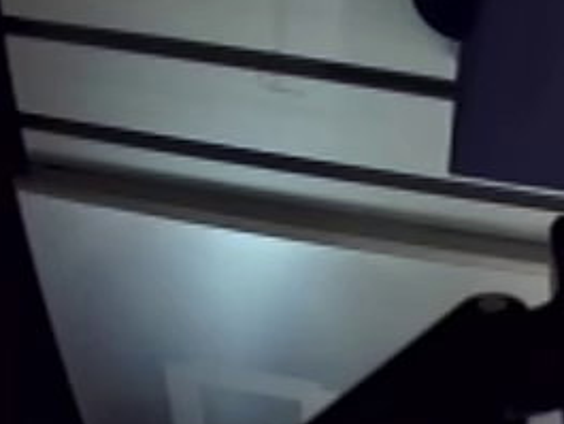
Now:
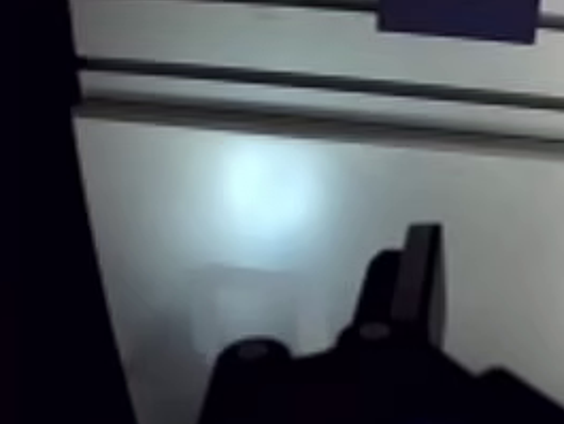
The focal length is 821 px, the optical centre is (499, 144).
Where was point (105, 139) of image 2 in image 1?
[60, 218]
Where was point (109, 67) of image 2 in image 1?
[61, 128]
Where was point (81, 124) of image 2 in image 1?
[30, 199]
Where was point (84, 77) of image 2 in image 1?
[28, 137]
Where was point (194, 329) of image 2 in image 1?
[173, 413]
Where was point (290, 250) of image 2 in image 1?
[295, 353]
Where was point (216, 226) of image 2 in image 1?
[202, 322]
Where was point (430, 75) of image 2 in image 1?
hidden
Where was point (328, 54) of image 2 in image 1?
[359, 140]
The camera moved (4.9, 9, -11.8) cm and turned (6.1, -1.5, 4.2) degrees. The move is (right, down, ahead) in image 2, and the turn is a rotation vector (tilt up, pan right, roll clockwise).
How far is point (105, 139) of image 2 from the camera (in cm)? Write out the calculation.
In image 1: (60, 218)
Lens distortion: too large to triangulate
Estimated depth: about 46.7 cm
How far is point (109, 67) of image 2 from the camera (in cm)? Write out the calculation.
In image 1: (61, 128)
Lens distortion: too large to triangulate
Estimated depth: about 46.2 cm
